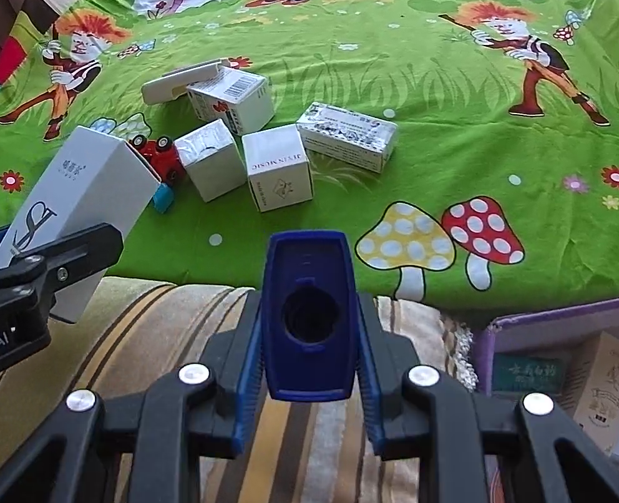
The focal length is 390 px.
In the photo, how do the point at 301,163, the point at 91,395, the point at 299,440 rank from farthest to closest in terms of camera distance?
the point at 301,163 > the point at 299,440 > the point at 91,395

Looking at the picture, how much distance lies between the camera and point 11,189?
0.33 metres

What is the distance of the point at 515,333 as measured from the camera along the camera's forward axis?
222mm

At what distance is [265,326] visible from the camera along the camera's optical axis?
10.6 centimetres

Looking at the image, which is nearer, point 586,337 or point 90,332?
point 90,332

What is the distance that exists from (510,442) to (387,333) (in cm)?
4.6

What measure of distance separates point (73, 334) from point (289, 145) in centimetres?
18.0

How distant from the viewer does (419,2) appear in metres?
0.42

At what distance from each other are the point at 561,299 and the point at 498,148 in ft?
0.44

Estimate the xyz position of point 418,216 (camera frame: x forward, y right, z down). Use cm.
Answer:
(25.7, 7.5, -2.3)

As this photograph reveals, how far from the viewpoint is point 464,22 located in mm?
387

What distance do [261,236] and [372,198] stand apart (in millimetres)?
84

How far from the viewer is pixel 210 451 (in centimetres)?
7.2

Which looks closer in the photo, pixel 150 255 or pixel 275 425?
pixel 275 425

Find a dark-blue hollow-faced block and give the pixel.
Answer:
(309, 316)

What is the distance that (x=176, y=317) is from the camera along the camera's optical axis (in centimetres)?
18.6

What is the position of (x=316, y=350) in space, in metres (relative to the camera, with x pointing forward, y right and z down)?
(0.107, 0.002, 0.028)

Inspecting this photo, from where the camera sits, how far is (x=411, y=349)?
96 mm
